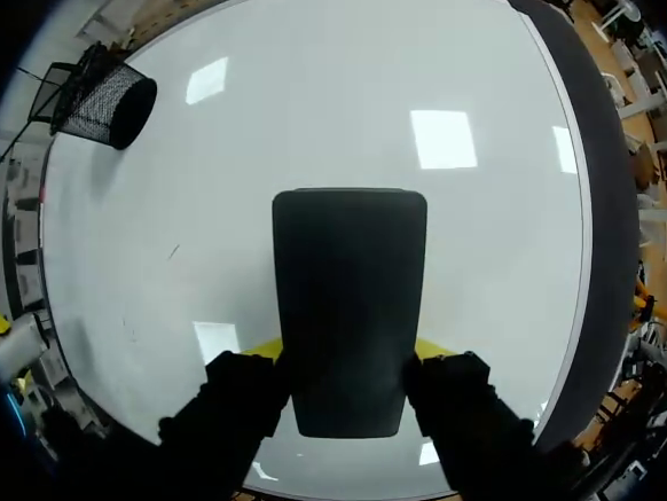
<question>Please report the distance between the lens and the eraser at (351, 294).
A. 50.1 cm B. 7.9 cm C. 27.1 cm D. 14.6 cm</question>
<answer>B.</answer>
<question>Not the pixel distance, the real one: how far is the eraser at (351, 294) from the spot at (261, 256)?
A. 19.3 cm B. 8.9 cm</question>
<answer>B.</answer>
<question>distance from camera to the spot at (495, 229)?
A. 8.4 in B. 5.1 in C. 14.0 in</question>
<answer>B.</answer>
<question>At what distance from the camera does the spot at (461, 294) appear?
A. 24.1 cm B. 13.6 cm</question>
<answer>B.</answer>
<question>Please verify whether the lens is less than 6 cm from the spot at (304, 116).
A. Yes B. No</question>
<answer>B.</answer>
